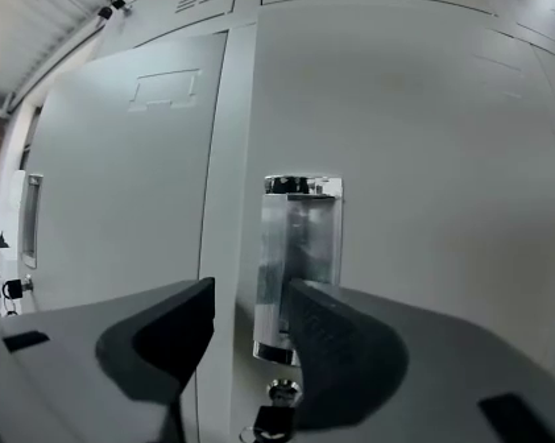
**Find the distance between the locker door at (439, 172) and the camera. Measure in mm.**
99 mm

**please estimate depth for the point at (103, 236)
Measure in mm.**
131 mm

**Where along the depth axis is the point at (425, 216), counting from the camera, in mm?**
101 mm

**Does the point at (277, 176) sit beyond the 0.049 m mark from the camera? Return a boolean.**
true

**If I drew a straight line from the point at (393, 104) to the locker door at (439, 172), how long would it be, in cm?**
4.9 cm

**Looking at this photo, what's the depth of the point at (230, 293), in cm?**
12.3 cm

